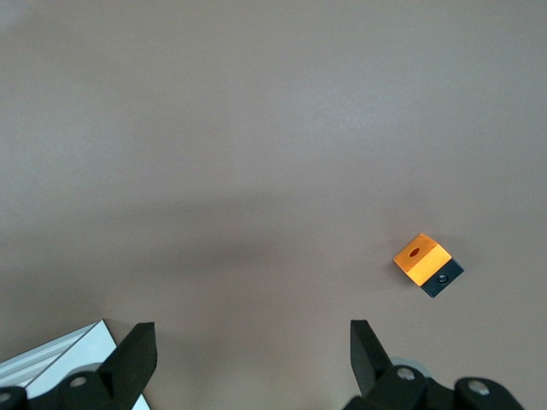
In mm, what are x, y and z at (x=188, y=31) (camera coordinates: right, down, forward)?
(-150, -301, 563)

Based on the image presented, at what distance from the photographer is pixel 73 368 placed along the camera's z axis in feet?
1.789

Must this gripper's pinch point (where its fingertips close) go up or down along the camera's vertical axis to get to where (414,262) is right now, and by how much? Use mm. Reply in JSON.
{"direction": "down", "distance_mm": 35}

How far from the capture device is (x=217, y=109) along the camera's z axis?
0.584 m

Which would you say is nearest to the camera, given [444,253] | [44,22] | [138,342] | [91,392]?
[91,392]

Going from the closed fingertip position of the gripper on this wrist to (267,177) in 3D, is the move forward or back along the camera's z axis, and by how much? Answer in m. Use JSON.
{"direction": "forward", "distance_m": 0.437}

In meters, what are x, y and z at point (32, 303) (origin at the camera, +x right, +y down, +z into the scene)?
(-0.497, 0.199, 0.669)

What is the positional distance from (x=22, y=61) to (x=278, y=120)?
0.470 meters

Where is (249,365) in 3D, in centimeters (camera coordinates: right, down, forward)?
(-5.2, 32.4, 67.1)

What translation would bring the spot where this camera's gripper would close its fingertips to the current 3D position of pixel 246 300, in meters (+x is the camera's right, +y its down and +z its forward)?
(-0.046, 0.124, 0.482)

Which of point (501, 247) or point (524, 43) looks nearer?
point (524, 43)

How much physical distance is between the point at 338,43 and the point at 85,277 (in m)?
0.646

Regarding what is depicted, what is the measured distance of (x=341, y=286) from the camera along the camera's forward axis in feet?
2.071

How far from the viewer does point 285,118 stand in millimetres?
581

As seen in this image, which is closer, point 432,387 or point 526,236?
point 432,387

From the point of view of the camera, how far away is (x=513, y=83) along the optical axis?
552mm

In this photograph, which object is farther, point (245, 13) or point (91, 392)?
point (245, 13)

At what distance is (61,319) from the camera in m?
0.672

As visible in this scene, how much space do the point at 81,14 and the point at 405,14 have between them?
1.810 feet

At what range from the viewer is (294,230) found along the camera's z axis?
0.616 metres

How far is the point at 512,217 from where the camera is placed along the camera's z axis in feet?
1.940

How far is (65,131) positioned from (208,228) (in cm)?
31.7

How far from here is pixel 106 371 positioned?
0.375 ft

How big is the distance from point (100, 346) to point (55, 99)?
0.467 meters

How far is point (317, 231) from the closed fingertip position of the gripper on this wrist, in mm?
459

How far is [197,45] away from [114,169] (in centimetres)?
27.0

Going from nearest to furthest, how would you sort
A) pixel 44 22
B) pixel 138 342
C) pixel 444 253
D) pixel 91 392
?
pixel 91 392, pixel 138 342, pixel 444 253, pixel 44 22
